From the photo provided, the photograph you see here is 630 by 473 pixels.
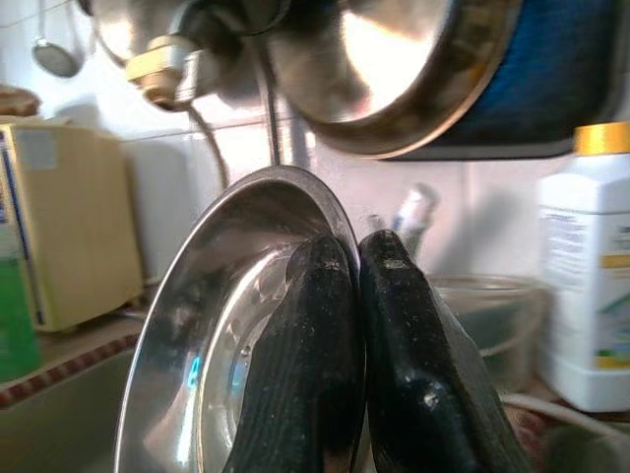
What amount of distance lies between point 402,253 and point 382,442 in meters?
0.037

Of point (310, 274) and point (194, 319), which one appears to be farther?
point (194, 319)

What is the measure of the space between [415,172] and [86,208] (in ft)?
1.445

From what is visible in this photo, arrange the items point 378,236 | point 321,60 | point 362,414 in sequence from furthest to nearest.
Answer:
point 321,60, point 378,236, point 362,414

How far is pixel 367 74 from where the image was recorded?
0.362 meters

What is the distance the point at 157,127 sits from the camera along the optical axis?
59.9 centimetres

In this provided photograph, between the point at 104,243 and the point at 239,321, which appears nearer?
the point at 239,321

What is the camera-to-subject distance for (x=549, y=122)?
341 millimetres

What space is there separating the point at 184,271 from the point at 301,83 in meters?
0.285

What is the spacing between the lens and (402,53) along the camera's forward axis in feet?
1.102

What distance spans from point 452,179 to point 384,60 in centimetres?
14.5

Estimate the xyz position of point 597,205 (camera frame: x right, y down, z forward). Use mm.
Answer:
(204, -19, 285)

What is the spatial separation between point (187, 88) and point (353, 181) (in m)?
0.221

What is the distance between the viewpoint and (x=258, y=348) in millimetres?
66

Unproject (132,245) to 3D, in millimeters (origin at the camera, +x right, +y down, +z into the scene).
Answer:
(-285, 23, 621)

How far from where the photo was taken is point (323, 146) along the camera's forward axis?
47.8cm

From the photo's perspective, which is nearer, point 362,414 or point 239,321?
point 362,414

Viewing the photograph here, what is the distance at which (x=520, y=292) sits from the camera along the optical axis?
335mm

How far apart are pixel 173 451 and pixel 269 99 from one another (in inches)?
15.38

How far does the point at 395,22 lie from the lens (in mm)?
335

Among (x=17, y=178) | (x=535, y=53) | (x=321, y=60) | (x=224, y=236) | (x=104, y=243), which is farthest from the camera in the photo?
(x=104, y=243)

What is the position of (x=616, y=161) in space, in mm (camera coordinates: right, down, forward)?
(223, -52, 292)

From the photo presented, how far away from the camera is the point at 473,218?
41.4 centimetres
